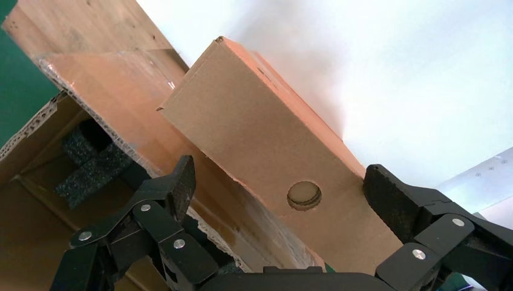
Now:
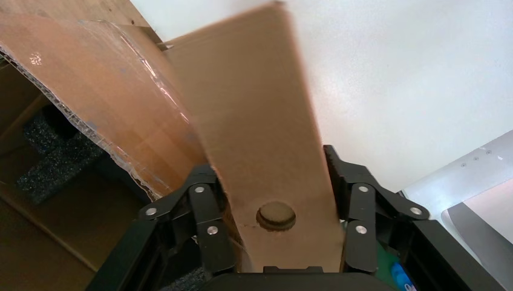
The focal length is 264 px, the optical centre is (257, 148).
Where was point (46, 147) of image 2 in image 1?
[82, 158]
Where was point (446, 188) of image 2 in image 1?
[460, 198]
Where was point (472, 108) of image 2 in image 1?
[479, 122]
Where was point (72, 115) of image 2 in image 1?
[117, 138]
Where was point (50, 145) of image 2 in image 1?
[85, 156]
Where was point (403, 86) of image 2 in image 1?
[410, 102]
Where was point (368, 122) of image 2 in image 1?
[377, 135]
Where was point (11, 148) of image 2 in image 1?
[51, 158]
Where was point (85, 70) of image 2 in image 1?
[125, 97]
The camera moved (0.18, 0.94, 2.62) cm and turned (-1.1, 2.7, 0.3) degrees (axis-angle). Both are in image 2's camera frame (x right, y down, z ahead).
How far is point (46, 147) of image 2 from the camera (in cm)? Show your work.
In image 1: (82, 158)
Lens distortion: small
Corrected for the turn = (82, 158) rotated by (1.1, -2.7, -0.3) degrees = (64, 154)
Parallax in x = 64 - 46 = 18 px
Pixels from centre = 64 - 257 = -193 px
Depth = (focal length * move right - pixels from centre * move ahead) / parallax = (264 * 0.18 - (-193) * 2.62) / 18 = (47.52 - (-505.66)) / 18 = 553.18 / 18 = 30.7 cm
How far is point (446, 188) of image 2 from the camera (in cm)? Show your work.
In image 1: (460, 198)
Lens distortion: small
Corrected for the turn = (460, 198) rotated by (1.1, -2.7, -0.3) degrees = (440, 190)
Parallax in x = 440 - 446 = -6 px, too small to triangulate
Depth by eye: about 80.6 cm
